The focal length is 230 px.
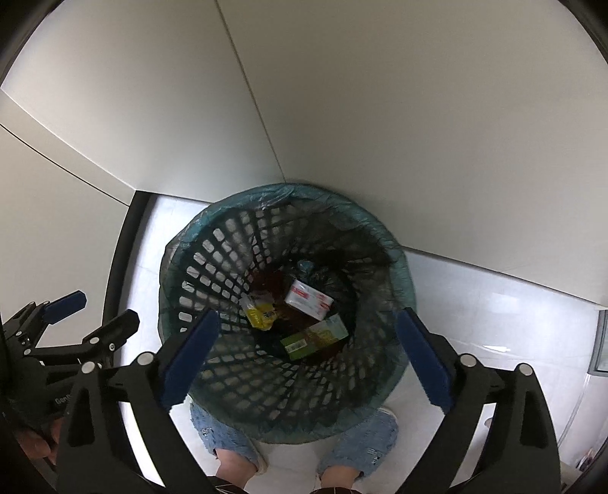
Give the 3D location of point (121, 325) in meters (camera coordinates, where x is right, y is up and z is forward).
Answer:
(-0.124, -0.051, 0.111)

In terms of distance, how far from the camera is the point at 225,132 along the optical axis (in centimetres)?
17.9

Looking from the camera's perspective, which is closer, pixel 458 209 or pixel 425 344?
pixel 425 344

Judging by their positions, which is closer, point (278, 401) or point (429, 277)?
point (278, 401)

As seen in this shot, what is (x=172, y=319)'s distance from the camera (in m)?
0.225

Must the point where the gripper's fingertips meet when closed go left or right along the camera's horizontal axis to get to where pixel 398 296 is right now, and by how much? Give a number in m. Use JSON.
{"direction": "right", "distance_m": 0.084}

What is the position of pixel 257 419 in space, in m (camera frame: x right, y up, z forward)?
(-0.057, -0.187, 0.201)

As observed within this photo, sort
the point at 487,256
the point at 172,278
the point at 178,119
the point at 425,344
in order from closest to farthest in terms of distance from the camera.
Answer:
the point at 425,344
the point at 178,119
the point at 172,278
the point at 487,256

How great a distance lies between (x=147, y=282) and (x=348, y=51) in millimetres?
637

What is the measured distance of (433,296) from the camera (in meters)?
0.432

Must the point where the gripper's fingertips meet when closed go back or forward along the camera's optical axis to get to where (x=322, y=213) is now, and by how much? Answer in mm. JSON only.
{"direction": "forward", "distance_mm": 112}

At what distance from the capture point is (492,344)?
389 millimetres

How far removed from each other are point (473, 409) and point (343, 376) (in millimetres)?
262

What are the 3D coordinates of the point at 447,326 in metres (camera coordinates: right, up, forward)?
(0.294, -0.168, 0.416)

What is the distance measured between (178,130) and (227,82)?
101 mm

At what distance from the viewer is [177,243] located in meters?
0.235

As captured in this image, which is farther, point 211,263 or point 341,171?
point 211,263

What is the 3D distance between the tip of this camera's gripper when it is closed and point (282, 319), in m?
0.293

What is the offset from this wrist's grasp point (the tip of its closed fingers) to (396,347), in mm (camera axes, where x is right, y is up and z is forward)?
(84, -61, 74)

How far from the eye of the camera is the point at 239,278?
0.364 meters

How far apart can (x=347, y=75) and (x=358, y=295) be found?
322 millimetres

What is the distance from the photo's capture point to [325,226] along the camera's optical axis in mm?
271

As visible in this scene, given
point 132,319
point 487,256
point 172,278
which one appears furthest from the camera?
point 487,256

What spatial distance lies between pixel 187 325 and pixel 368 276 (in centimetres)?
23.3

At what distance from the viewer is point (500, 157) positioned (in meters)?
0.109

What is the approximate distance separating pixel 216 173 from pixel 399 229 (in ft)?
0.813

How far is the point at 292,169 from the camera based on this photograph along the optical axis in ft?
0.722
